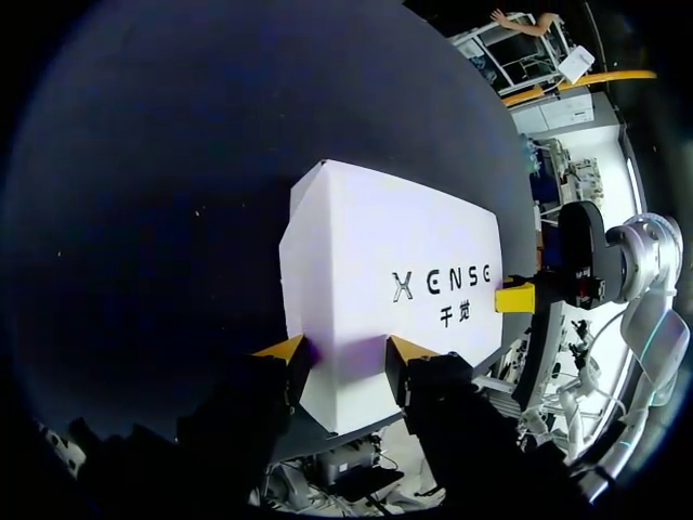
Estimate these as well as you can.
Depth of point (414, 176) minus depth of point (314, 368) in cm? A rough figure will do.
9 centimetres
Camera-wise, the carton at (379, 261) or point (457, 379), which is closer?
point (457, 379)
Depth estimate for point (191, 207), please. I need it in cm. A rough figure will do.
10 centimetres
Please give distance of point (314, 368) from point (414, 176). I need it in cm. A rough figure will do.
17 centimetres
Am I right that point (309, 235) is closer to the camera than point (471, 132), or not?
yes
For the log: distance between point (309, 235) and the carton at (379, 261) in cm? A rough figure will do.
4 centimetres
